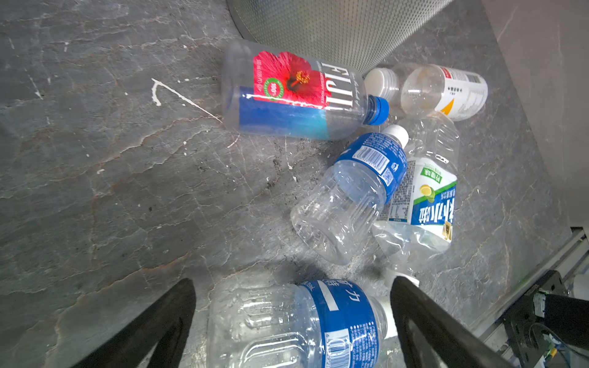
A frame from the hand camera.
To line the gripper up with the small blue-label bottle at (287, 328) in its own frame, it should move 4 millimeters to the left and 56 millimeters down.
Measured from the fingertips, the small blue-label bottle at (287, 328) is 58 millimeters away.
